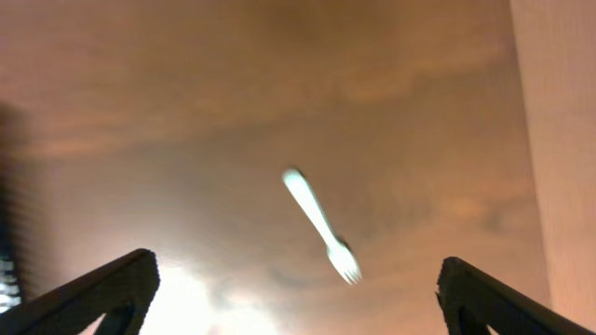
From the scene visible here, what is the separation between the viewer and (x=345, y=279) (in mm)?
392

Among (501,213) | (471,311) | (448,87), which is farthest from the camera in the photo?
(501,213)

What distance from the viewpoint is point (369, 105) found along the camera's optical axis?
38.5 cm

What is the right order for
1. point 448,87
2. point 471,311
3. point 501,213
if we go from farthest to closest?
point 501,213 → point 448,87 → point 471,311

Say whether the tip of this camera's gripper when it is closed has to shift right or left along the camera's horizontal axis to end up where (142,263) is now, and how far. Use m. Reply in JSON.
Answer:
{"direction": "left", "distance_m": 0.045}

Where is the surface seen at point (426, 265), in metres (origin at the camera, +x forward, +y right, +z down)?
(0.415, 0.181, 0.137)

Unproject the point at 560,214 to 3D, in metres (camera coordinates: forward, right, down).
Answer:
(0.455, 0.403, 0.073)

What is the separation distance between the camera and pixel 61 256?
32.4 cm

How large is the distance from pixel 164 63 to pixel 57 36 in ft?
0.351

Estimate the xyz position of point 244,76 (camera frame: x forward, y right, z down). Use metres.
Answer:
(0.352, -0.059, -0.104)

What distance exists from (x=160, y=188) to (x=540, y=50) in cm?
54.5

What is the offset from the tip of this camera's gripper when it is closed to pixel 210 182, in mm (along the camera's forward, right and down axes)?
(256, -98, -15)

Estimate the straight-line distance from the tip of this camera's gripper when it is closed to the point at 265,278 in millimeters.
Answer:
297

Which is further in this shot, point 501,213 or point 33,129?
point 501,213

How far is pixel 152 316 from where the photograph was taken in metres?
0.346

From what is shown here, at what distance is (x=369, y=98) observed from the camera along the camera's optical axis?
38.4 centimetres

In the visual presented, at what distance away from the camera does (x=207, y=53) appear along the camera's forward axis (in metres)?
0.342

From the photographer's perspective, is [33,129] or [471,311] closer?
[471,311]

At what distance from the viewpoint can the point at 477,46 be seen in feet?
1.349

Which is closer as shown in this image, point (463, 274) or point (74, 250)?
point (463, 274)

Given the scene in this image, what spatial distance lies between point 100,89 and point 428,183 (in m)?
0.414

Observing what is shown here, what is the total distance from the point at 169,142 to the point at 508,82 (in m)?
0.461

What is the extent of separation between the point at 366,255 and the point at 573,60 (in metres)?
0.413

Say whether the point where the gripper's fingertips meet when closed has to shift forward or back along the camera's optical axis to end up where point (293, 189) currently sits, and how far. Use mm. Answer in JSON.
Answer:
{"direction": "forward", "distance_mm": 276}

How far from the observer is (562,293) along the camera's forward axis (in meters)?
0.466

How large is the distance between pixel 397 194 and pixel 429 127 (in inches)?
3.99

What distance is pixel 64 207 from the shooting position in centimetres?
32.2
